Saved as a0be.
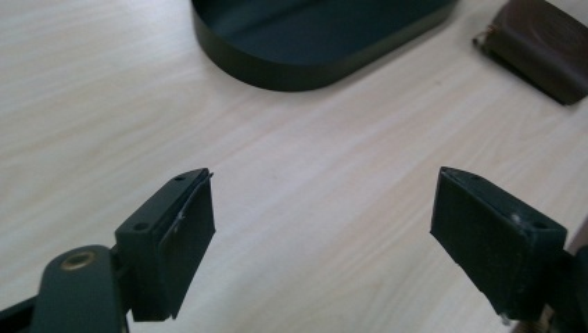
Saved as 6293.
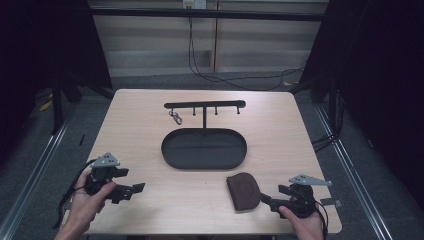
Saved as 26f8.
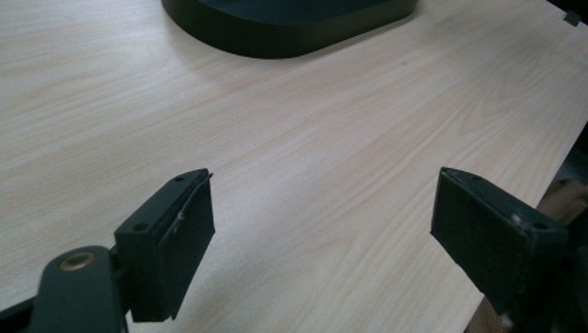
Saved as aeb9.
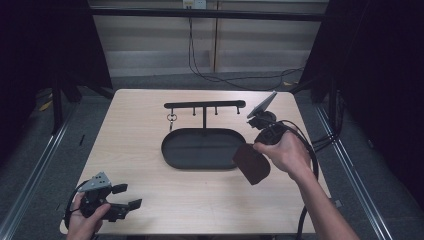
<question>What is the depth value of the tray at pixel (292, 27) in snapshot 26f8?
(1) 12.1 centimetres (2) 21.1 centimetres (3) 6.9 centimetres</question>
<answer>(2)</answer>
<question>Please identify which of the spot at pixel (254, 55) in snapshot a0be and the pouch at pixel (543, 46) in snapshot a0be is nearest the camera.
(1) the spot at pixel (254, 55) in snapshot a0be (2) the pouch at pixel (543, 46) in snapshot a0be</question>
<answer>(1)</answer>
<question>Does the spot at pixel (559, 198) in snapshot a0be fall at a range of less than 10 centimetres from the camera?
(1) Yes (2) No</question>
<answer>(2)</answer>
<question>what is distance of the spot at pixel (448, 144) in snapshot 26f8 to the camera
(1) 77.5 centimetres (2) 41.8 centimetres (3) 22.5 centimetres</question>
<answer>(3)</answer>
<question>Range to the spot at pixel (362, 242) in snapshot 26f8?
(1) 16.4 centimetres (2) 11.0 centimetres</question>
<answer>(1)</answer>
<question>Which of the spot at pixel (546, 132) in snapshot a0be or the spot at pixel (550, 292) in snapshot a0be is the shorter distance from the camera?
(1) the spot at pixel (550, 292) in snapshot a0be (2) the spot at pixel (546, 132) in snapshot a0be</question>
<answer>(1)</answer>
